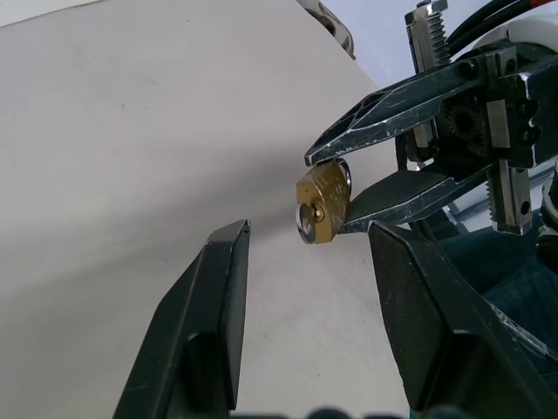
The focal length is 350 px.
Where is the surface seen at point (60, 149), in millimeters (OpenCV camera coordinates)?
(-124, -35, 193)

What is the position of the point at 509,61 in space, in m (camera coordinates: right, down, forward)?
(0.084, -0.055, 0.124)

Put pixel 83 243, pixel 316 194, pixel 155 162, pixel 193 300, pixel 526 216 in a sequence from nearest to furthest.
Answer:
pixel 193 300 → pixel 316 194 → pixel 526 216 → pixel 83 243 → pixel 155 162

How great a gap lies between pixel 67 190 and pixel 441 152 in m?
0.19

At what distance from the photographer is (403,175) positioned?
0.498 ft

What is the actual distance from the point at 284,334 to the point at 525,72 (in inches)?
7.57

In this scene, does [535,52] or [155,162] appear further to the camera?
[155,162]

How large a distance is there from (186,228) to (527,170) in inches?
7.24

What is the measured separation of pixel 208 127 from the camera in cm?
28.0

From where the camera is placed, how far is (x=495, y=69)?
12.4 centimetres

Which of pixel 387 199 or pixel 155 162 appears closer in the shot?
pixel 387 199

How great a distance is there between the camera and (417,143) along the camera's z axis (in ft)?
0.55

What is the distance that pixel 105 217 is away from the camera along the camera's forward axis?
0.19 metres

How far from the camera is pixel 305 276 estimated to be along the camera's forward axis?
270mm

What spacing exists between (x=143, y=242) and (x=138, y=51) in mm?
165

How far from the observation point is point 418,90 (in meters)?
0.12

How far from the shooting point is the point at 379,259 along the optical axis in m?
0.10

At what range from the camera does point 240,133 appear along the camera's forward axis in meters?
0.30

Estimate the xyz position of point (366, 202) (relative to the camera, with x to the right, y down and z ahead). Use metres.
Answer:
(0.034, -0.003, 0.134)

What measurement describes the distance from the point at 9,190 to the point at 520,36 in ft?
0.79

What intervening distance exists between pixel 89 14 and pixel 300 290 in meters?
0.26

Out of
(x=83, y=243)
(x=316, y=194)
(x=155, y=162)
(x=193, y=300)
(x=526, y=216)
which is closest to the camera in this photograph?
(x=193, y=300)

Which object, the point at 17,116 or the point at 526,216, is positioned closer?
the point at 526,216
